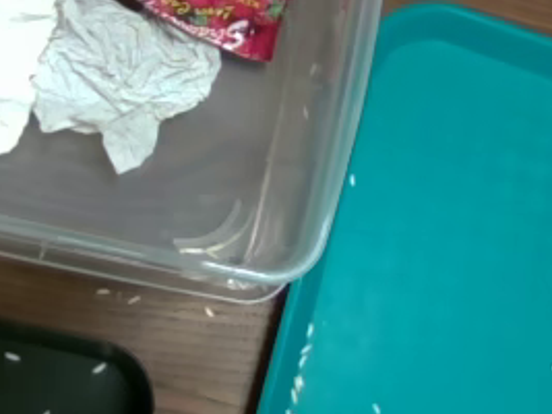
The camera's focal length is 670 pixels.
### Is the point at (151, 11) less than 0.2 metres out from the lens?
no

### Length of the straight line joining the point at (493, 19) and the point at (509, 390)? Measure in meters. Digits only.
0.192

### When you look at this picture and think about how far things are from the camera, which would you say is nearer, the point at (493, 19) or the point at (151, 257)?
point at (151, 257)

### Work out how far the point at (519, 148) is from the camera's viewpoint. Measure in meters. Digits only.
0.367

